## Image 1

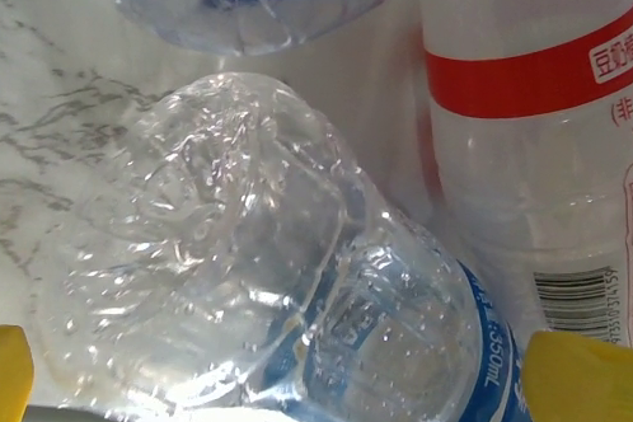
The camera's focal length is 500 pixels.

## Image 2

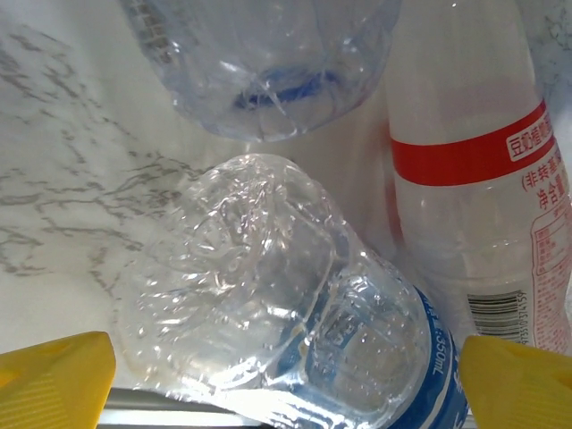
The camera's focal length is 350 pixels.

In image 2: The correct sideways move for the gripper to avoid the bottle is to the left.
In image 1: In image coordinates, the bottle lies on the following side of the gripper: right.
